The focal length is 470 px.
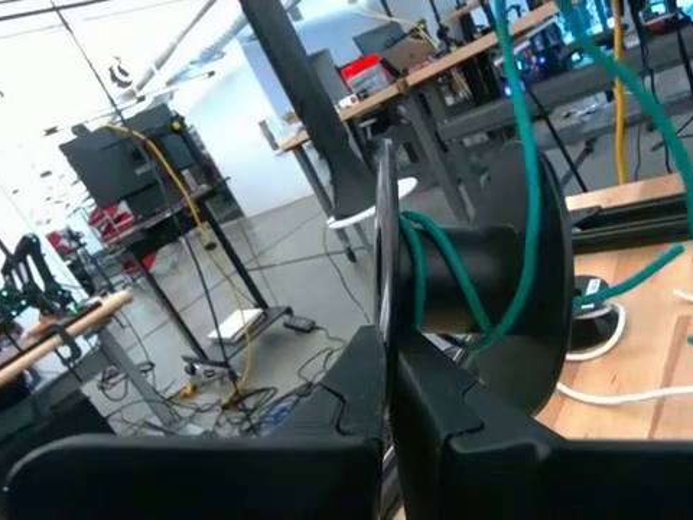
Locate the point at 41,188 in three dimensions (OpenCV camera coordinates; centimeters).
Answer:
(-297.5, -69.6, 450.5)

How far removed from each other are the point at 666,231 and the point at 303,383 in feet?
6.27

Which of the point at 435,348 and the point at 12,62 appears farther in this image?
the point at 12,62

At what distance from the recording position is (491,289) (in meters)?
0.13

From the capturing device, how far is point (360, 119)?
2.87 meters

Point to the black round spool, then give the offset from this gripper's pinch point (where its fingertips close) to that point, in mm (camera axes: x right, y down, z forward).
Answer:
(513, 260), offset (37, -20, 21)

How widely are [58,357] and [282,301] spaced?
5.562ft

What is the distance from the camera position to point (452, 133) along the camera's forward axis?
7.652ft

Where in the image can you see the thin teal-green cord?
[467,286]

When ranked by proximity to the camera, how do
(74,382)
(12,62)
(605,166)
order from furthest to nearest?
(12,62) → (605,166) → (74,382)

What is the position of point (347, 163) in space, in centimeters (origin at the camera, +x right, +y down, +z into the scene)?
(0.2, -36.1, 176.5)

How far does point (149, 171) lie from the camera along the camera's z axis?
2.39m

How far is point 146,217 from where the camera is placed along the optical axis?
2448 mm

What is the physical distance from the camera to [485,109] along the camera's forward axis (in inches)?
85.73

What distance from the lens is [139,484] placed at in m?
0.03

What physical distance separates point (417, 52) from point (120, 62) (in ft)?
13.22

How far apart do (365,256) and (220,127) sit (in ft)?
10.18

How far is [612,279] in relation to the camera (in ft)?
1.48

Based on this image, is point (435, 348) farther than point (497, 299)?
No
